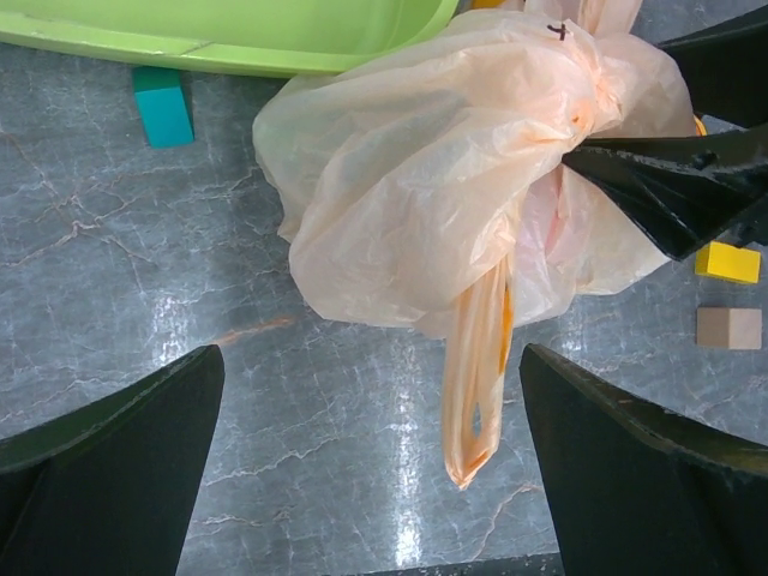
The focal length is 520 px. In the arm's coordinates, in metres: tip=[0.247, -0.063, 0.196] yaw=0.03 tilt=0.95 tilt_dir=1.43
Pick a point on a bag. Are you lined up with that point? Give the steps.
Bag: at (453, 234)
Where the gripper would land if lowered vertically: (307, 334)
Error right in the image ~ 0.039 m
Error up in the image ~ 0.042 m
Image right, in the arm's axes = (cos(yaw), sin(yaw)) = (cos(0.03), sin(0.03)) = (1.000, 0.030)
Image up, in the arm's axes = (-sin(yaw), cos(yaw)) = (-0.030, 1.000)
Move = error right * image right + error up * image up = 0.039 * (1.000, 0.030) + 0.042 * (-0.030, 1.000) = (0.038, 0.043) m
New position = tip + move = (0.247, -0.063) + (0.038, 0.043) = (0.285, -0.020) m
Length of the move = sqrt(0.038**2 + 0.043**2) = 0.057 m
Lined up (within 0.02 m)? 0.057 >= 0.02, so no
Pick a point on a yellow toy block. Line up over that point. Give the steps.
Yellow toy block: at (724, 263)
Where the gripper would land if lowered vertically: (307, 334)
Error right in the image ~ 0.317 m
Error up in the image ~ 0.052 m
Image right, in the arm's axes = (cos(yaw), sin(yaw)) = (cos(0.03), sin(0.03)) = (1.000, 0.030)
Image up, in the arm's axes = (-sin(yaw), cos(yaw)) = (-0.030, 1.000)
Move = error right * image right + error up * image up = 0.317 * (1.000, 0.030) + 0.052 * (-0.030, 1.000) = (0.315, 0.062) m
New position = tip + move = (0.247, -0.063) + (0.315, 0.062) = (0.562, -0.001) m
Length of the move = sqrt(0.315**2 + 0.062**2) = 0.321 m
Lined up before the move (within 0.02 m)? 0.321 >= 0.02, so no
